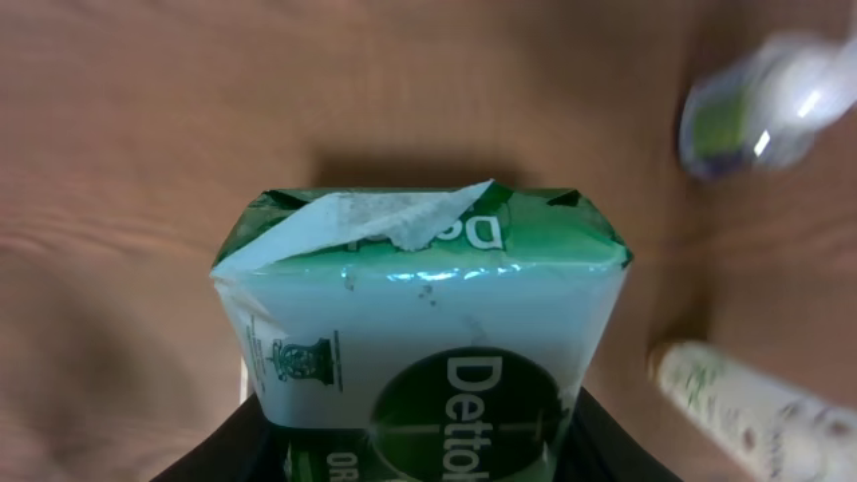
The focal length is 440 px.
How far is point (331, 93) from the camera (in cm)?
39.1
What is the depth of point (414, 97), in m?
0.39
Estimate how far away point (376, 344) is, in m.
0.06
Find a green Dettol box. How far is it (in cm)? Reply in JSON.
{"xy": [418, 301], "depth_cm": 5.9}
